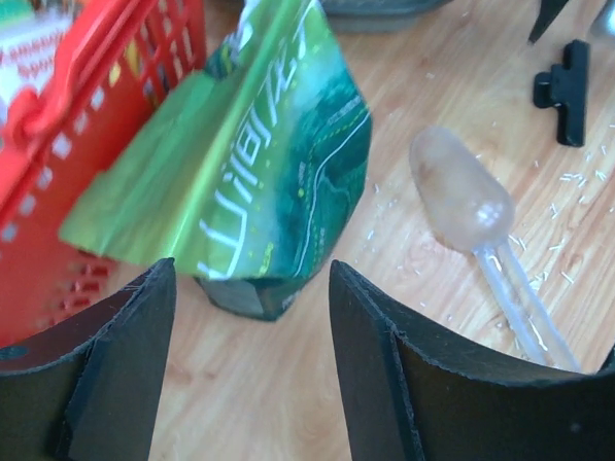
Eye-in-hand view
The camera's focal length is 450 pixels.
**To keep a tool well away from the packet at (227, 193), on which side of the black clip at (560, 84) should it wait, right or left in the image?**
right

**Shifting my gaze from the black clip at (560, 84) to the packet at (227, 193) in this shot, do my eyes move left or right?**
left

